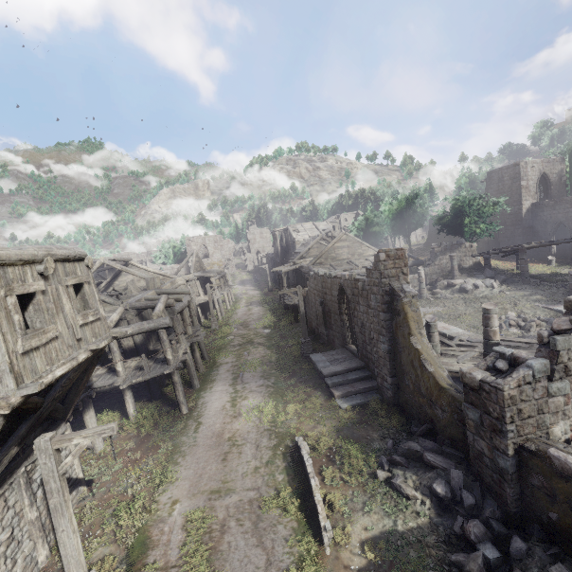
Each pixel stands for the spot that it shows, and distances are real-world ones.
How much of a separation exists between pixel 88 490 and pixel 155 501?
3.10 meters

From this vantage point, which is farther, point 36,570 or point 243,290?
point 243,290

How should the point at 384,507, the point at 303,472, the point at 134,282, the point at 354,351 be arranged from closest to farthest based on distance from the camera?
the point at 384,507 → the point at 303,472 → the point at 354,351 → the point at 134,282

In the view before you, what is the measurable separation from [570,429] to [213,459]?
37.4 feet

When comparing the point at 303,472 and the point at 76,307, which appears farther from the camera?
the point at 303,472

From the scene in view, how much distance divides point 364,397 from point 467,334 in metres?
7.44

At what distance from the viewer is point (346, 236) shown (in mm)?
32253

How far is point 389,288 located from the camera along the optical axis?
41.0 feet

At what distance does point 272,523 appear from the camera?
8.79 metres

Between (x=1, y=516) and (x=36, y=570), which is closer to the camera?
(x=1, y=516)

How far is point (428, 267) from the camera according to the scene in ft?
96.4

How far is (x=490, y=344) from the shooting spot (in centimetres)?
1158

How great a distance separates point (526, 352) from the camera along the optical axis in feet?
44.4

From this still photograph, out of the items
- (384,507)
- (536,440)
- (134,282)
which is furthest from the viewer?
(134,282)

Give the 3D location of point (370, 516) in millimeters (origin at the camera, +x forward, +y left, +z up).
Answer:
(8832, -2438, -6633)

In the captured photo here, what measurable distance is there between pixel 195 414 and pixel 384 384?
9093 mm

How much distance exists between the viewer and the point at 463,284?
24.9m

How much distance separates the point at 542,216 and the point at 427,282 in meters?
14.8

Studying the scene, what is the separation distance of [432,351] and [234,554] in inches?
352

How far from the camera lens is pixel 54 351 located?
24.9 ft

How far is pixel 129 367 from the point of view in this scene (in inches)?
613

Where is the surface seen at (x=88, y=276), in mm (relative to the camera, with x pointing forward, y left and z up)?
(10069, 6577, 332)

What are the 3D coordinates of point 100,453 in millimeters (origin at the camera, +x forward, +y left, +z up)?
(13161, 7985, -7207)
